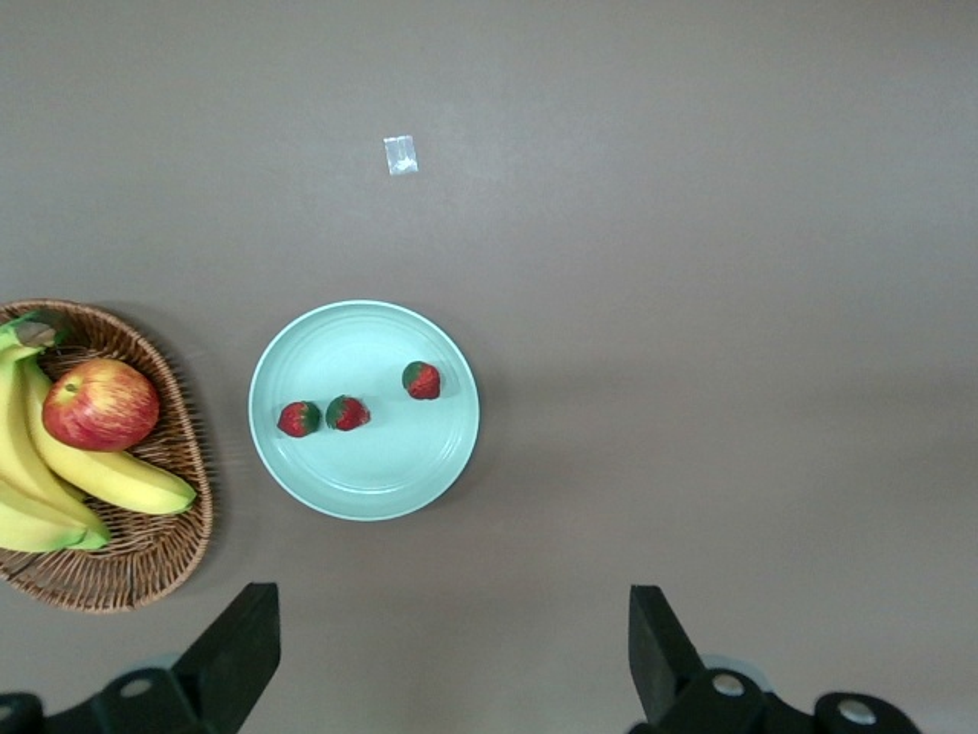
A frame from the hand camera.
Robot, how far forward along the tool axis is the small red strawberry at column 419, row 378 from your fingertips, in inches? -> around 13.3 inches
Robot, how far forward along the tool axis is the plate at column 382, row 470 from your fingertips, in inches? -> around 14.8 inches
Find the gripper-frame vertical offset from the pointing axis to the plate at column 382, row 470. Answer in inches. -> 2.3 inches down
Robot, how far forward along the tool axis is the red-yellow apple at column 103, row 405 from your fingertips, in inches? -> around 11.3 inches
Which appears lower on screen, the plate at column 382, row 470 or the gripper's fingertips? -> the gripper's fingertips
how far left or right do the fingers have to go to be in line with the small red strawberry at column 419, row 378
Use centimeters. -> 5.3 centimeters left
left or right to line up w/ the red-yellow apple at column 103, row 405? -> left
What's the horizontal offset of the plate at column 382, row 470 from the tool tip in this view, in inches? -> 3.6 inches left
